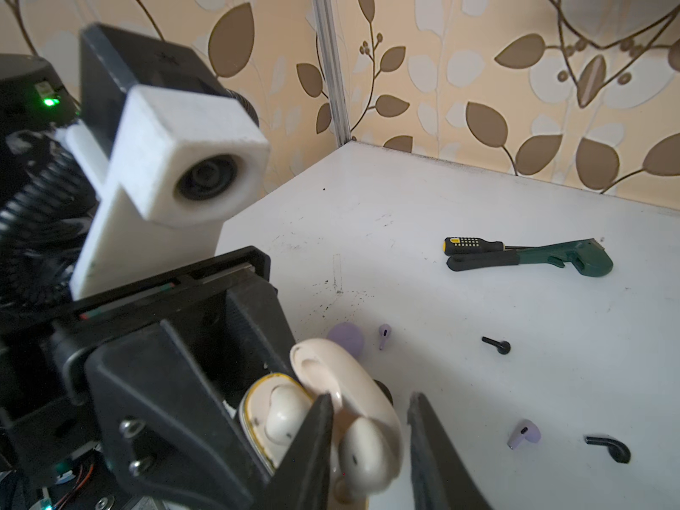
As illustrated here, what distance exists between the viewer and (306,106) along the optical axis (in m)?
0.786

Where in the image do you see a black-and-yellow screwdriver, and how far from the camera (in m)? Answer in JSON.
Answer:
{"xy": [472, 245], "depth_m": 0.428}

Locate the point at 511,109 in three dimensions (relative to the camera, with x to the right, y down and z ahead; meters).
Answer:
(0.354, -0.281, 0.548)

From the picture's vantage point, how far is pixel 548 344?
0.326 m

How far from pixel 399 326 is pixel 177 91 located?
35.4cm

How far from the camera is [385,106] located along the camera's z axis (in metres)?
0.750

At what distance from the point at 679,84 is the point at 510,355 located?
47.5 centimetres

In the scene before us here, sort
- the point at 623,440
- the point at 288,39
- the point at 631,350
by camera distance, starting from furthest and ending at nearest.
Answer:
the point at 288,39, the point at 631,350, the point at 623,440

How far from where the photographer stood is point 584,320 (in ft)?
1.102

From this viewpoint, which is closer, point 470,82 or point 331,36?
point 470,82

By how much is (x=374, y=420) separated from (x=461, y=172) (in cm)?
64.6

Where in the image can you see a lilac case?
(347, 338)

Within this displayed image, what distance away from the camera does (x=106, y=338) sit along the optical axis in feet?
0.336

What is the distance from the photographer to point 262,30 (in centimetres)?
63.7

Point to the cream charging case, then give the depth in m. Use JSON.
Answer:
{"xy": [260, 424], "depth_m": 0.097}

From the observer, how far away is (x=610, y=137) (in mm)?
463

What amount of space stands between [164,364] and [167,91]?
7.8 cm

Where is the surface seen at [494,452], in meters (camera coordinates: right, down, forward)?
(0.150, 0.179, 0.268)

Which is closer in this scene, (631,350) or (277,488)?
(277,488)

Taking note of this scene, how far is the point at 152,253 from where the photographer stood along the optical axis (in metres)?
0.117
